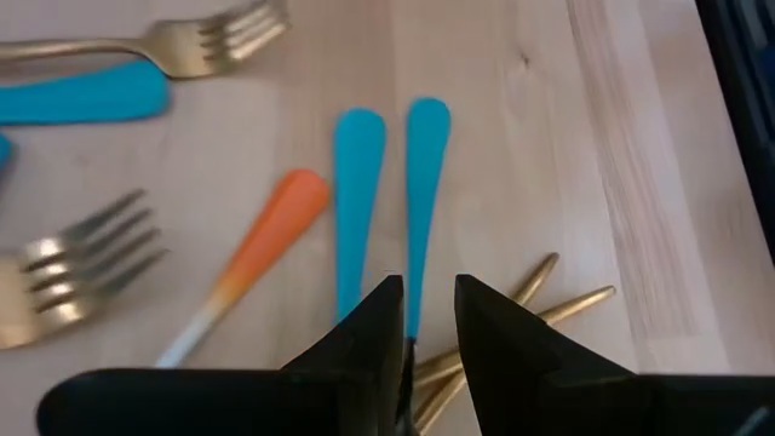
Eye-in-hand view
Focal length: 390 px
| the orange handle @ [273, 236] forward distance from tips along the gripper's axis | 0.025m |
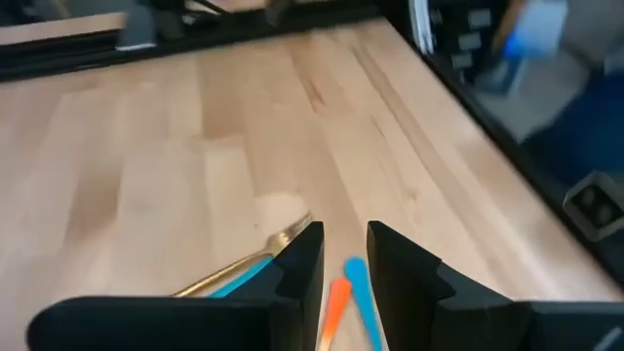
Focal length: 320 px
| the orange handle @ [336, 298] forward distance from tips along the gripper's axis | 0.117m |
